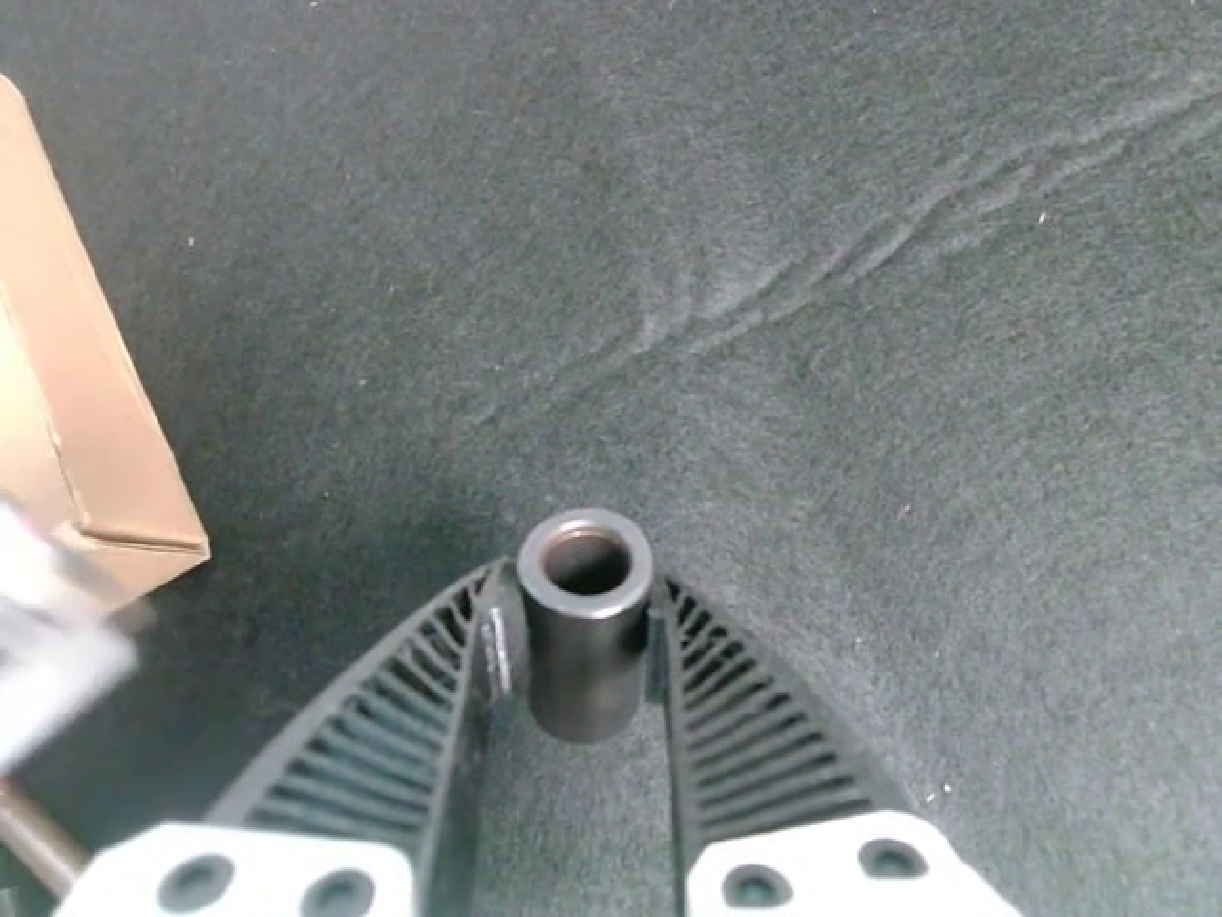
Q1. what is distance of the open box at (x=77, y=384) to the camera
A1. 18.8cm

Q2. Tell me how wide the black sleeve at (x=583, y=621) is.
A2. 1.7cm

